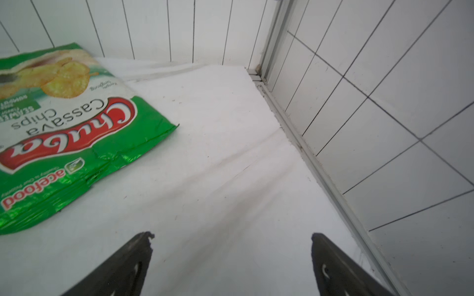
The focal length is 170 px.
Distance the end effector must still advance to draw even with the chips bag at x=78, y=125?
A) 12.6 centimeters
B) 6.0 centimeters
A) 12.6 centimeters

My fingers vs the chips bag: how far apart, left to right?
A) 18.8 centimeters to the right
B) 18.8 centimeters to the left
B) 18.8 centimeters to the left

Up-down offset from the TCP line to the chips bag, per the wrist camera?
A) 2.1 centimeters up
B) 2.1 centimeters down
A) 2.1 centimeters up

